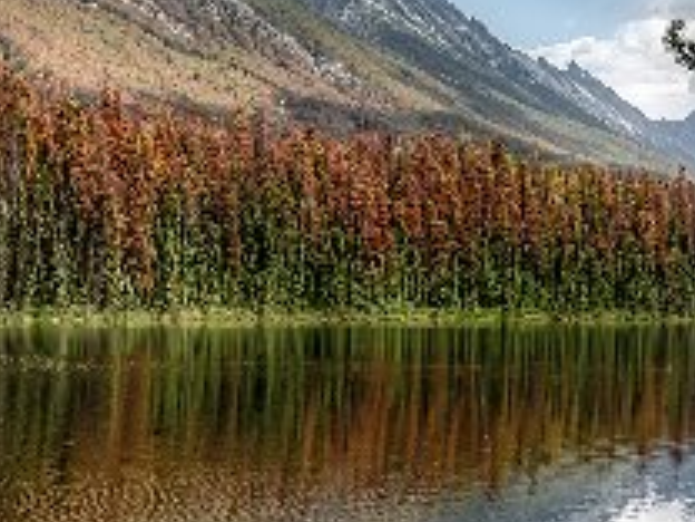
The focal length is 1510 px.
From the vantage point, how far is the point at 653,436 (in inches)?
2317

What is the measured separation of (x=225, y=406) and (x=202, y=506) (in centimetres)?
2386

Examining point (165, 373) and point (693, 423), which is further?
point (165, 373)

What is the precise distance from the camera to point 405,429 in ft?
184

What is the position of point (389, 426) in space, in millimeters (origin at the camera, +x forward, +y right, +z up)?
(56759, 1577, -6208)

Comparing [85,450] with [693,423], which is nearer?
[85,450]

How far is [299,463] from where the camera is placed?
46.4 metres

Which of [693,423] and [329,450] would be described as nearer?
[329,450]

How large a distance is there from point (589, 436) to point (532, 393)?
1636 cm

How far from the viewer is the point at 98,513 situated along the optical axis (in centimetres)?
3658

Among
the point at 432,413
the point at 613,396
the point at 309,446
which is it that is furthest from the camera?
the point at 613,396

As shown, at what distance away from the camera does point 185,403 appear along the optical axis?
2461 inches

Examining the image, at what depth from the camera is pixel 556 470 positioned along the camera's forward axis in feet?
159

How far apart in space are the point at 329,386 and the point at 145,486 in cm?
3154

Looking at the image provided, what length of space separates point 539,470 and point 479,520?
9638 mm

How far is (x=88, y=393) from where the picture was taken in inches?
2562

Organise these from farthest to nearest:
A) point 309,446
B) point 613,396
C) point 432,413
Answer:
point 613,396 → point 432,413 → point 309,446

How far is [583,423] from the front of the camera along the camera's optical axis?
61.7 metres

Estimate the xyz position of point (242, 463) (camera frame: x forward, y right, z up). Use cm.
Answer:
(4582, -317, -611)

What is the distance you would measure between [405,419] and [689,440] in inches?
436

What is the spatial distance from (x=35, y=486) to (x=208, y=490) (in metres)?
4.56

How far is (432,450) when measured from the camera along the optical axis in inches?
2022

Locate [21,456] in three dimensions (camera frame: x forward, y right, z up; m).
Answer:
(45.37, -9.70, -5.83)
